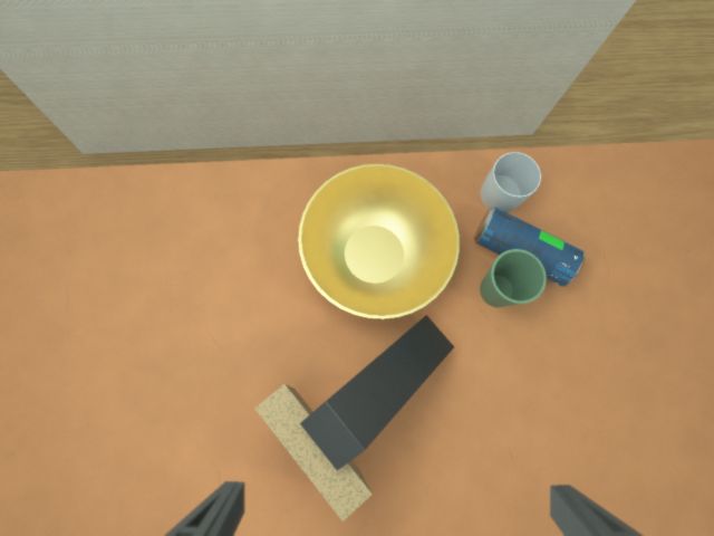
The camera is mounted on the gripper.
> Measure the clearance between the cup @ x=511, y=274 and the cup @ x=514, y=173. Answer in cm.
Around 7.5 cm.
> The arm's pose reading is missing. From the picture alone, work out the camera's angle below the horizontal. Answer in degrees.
Around 75 degrees.
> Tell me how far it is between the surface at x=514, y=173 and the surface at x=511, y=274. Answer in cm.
Around 14.3 cm.
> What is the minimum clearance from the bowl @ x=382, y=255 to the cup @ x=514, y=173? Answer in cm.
Around 7.1 cm.
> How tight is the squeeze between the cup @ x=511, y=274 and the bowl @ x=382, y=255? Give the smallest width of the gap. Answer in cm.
Around 4.0 cm.
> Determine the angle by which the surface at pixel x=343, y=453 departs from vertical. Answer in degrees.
Around 48 degrees.
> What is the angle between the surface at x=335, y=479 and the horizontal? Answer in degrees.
Around 0 degrees.
